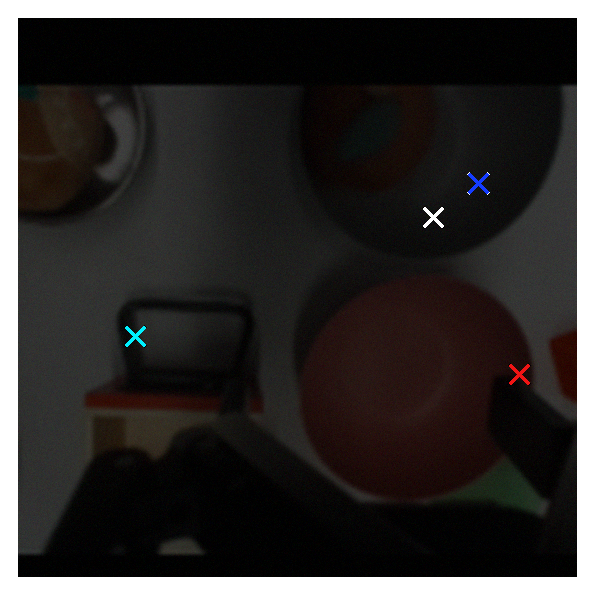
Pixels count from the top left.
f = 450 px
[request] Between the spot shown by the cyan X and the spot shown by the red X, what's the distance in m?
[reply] 0.303
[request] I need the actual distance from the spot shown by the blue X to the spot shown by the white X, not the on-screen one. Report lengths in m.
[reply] 0.040
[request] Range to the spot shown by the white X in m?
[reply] 0.362
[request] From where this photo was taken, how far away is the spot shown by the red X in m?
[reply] 0.344
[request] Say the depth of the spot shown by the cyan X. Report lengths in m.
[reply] 0.366
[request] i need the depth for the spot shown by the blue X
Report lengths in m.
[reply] 0.354
